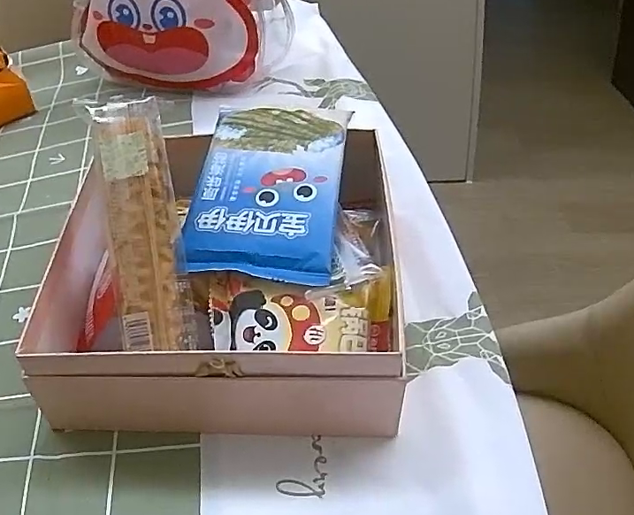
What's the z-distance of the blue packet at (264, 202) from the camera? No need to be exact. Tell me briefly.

About 15 inches.

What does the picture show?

It shows a pink box of wrapped snacks on a cloth-covered table.

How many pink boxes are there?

There is one pink box.

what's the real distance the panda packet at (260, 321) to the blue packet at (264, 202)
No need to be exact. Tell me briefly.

3 inches

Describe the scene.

An open pink box filled with packaged snacks sits on a table with a green and white cloth. Behind it is a clear bag with a smiling red and white cartoon face. A beige chair stands to the right on a brown floor.

